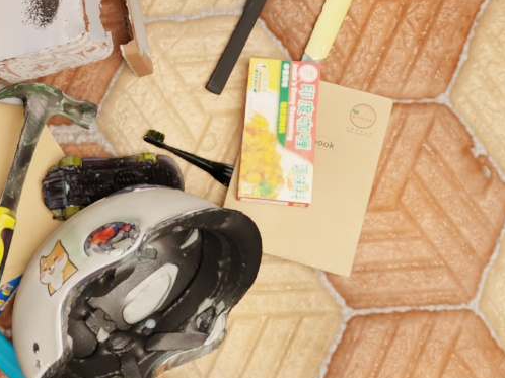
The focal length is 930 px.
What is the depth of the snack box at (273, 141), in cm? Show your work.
Opposite edges: (289, 61), (275, 202)
Actual size ≈ 15.3 cm
Size in pixels = sqrt((289 - 275)^2 + (202 - 61)^2) = 142 px
Depth = focal length * actual size / size in pixels = 930 * 15.3 / 142 = 100.2 cm
